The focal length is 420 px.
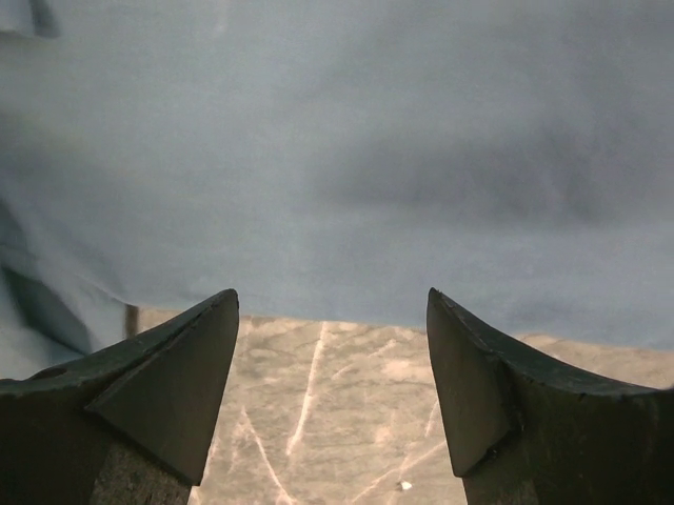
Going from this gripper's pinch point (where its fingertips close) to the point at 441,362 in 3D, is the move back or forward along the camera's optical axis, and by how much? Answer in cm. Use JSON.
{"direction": "back", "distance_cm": 2.6}

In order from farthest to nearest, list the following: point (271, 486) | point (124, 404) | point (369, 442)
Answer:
1. point (271, 486)
2. point (369, 442)
3. point (124, 404)

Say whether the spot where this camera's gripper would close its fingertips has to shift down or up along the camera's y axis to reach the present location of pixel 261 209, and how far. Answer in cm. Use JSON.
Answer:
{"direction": "up", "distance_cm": 3.8}

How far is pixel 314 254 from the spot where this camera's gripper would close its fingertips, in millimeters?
62

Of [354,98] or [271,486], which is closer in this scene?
[354,98]

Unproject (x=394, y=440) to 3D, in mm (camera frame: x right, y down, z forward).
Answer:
(31, 120, 260)

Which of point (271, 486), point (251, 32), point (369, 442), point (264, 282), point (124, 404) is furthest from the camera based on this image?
point (271, 486)

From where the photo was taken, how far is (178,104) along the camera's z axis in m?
0.183

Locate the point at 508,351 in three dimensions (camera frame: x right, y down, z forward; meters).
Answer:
(0.036, 0.022, 0.090)

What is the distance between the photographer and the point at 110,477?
0.072 meters

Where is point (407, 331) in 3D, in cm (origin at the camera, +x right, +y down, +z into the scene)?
(3.3, 4.4, 22.4)

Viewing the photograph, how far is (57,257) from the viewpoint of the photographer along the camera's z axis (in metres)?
0.222

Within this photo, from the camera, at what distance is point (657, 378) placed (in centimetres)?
22.0

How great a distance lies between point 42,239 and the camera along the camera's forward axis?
21.8 centimetres

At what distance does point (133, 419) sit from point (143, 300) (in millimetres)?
167

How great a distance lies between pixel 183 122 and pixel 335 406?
18.0 centimetres

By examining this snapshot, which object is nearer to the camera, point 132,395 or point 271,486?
point 132,395

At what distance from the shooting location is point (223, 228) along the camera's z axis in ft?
0.679

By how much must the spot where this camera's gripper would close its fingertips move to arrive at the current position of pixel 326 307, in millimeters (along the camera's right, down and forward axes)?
(-5, 12, 73)

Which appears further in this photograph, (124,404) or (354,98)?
(354,98)

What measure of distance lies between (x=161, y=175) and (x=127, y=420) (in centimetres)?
14.8

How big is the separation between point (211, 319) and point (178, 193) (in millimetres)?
103

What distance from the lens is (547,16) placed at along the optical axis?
15.5 centimetres

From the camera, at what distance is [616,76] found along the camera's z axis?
161 millimetres

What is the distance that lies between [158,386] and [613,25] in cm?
19.3

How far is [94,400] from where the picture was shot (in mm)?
66

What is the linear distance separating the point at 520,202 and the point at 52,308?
0.818 ft
